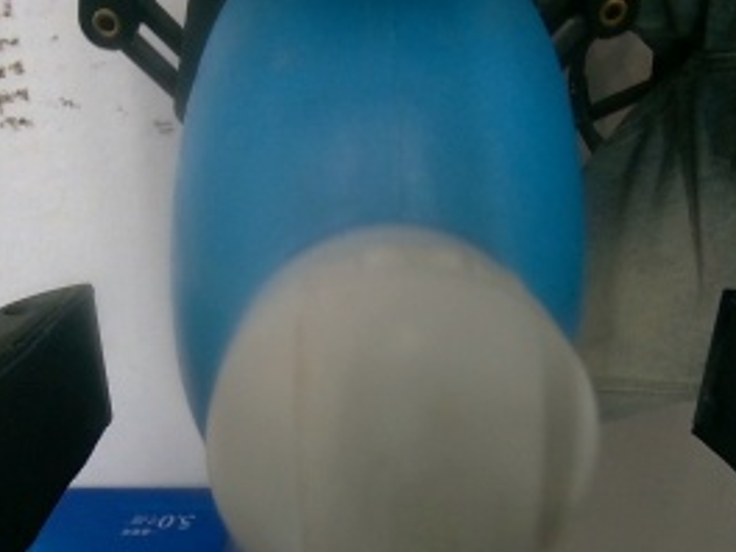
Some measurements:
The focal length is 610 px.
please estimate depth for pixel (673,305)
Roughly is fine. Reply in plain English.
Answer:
From the lens, pixel (673,305) is about 41 cm away.
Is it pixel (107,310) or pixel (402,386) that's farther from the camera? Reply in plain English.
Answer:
Measured from the camera, the farther of pixel (107,310) and pixel (402,386) is pixel (107,310).
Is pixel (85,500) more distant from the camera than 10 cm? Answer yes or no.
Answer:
Yes.
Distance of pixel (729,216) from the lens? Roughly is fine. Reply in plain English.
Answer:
Measured from the camera, pixel (729,216) is 40 cm away.
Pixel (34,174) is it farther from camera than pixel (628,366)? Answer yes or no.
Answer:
No.
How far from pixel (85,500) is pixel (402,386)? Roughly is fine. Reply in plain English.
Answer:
The segment joining pixel (402,386) and pixel (85,500) has a length of 33 cm.
